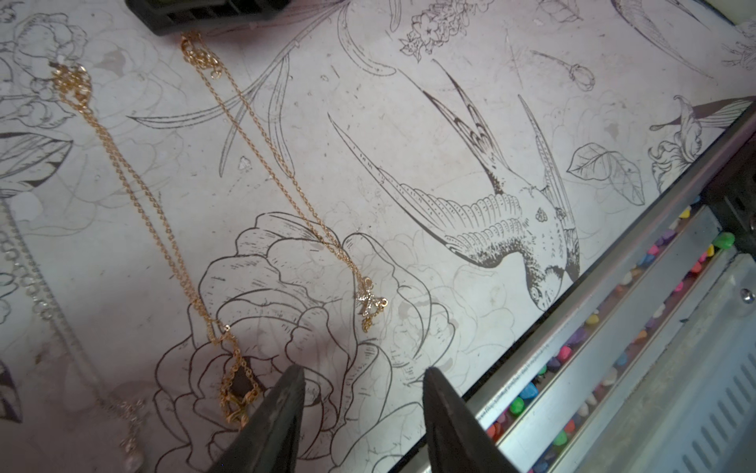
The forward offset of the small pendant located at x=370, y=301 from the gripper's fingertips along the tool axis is 44 millimeters.
